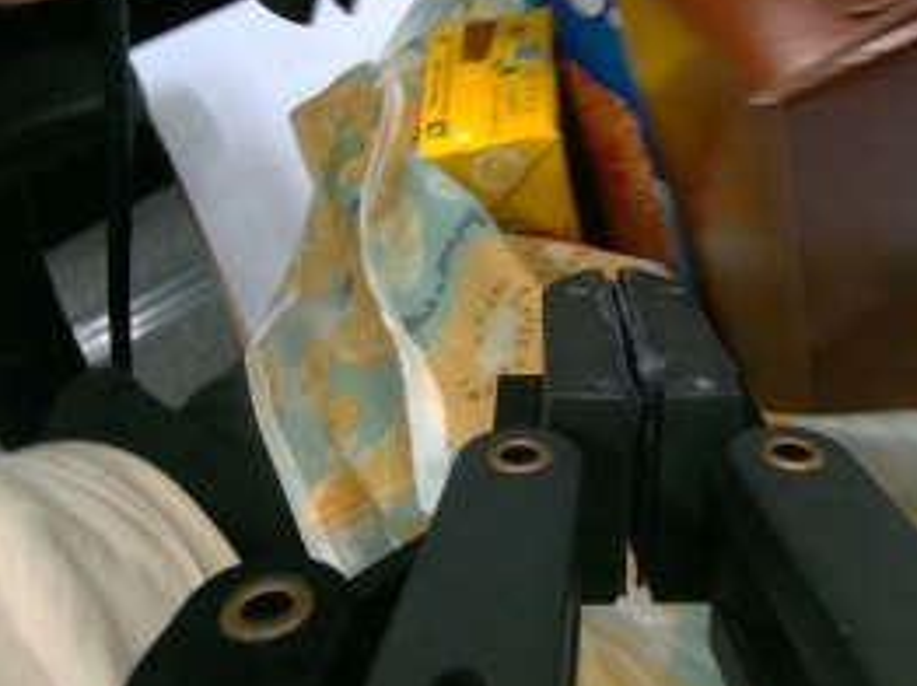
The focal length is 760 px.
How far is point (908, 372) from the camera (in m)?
0.118
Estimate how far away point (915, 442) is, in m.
0.109
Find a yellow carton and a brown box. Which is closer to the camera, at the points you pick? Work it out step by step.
Yellow carton: at (488, 124), depth: about 20.9 cm
Brown box: at (880, 33), depth: about 8.4 cm
Depths: 8.4 < 20.9
Closer to the camera: brown box
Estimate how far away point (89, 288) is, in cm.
131.1
